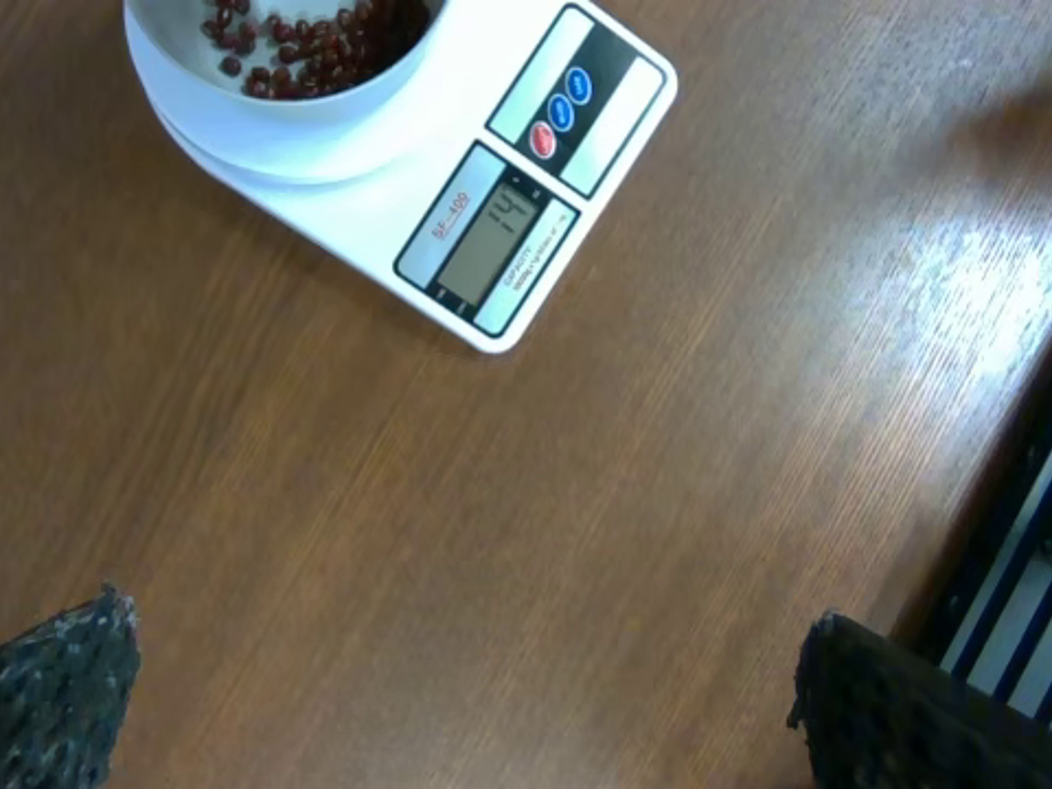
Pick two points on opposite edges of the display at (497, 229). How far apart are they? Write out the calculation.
Real size ≈ 5.2 cm
Endpoints: (455, 292), (521, 194)
Apparent size = √((521 − 455)² + (292 − 194)²) = 118 px
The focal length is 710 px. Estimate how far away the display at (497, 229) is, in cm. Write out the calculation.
Depth = focal length × real size / apparent size = 710 × 5.2 / 118 = 31.3 cm
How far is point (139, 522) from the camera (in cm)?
31.7
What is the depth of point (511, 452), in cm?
32.2
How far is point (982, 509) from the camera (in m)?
0.325
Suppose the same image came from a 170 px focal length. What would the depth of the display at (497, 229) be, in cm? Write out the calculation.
Depth = focal length × real size / apparent size = 170 × 5.2 / 118 = 7.5 cm
